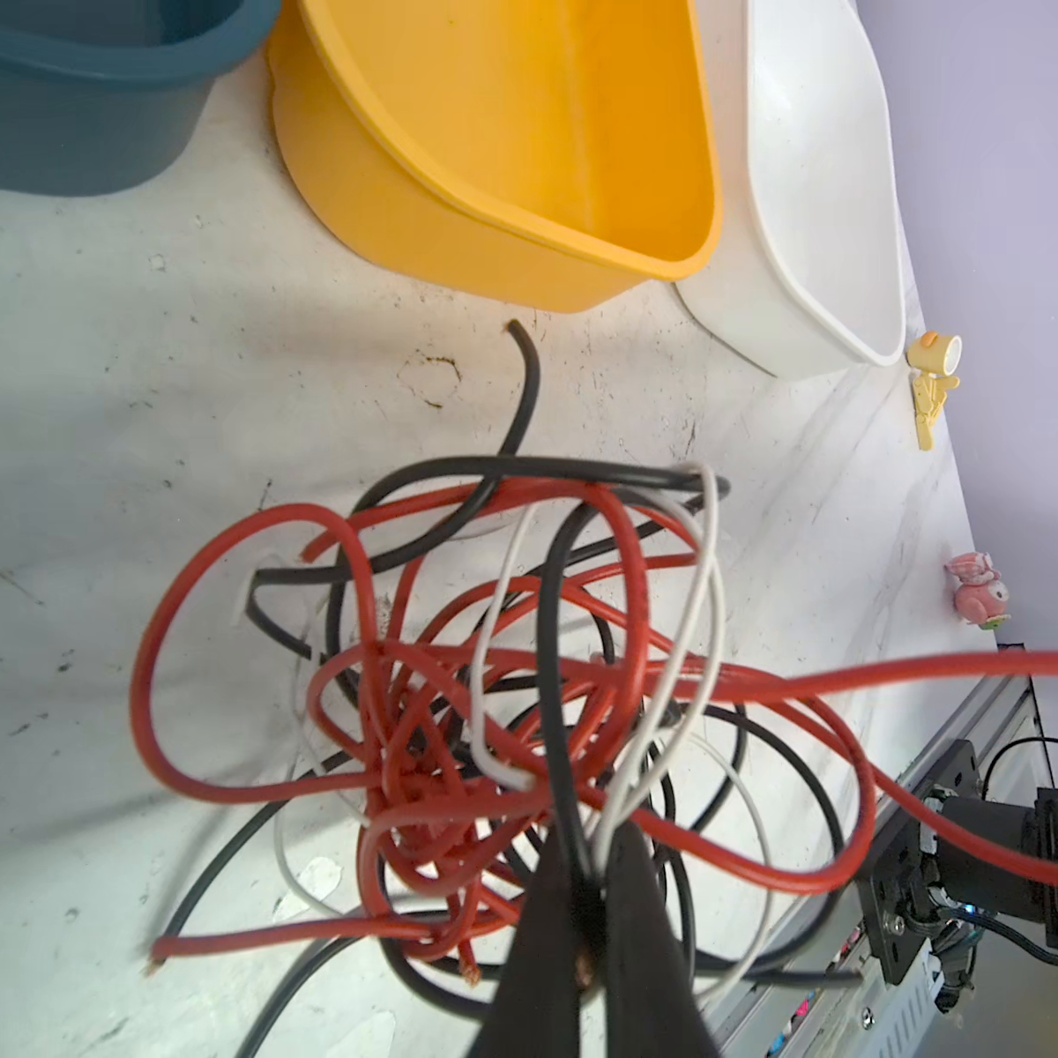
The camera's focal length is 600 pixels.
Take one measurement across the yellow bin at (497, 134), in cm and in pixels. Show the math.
Physical span: about 16.2 cm
Opposite edges: (283, 156), (713, 156)
Apparent span = 713 - 283 = 430 px
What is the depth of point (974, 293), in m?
0.621
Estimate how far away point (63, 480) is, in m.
0.147
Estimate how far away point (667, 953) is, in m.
0.068
